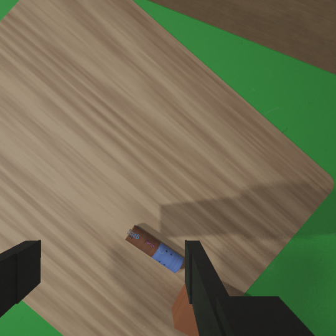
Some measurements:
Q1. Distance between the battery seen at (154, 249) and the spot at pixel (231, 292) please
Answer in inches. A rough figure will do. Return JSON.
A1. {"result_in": 3}

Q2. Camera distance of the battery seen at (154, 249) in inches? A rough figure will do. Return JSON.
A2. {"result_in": 8}

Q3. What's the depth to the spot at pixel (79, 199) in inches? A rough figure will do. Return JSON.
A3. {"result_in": 8}

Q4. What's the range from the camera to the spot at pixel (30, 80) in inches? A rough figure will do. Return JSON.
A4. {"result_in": 8}

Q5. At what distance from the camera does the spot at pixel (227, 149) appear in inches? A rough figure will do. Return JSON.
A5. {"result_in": 9}

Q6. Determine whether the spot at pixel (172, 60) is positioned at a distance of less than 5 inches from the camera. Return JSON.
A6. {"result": false}

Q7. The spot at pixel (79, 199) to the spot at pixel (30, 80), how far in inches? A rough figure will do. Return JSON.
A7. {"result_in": 4}

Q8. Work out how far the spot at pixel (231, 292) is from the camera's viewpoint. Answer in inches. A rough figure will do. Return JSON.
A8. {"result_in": 9}

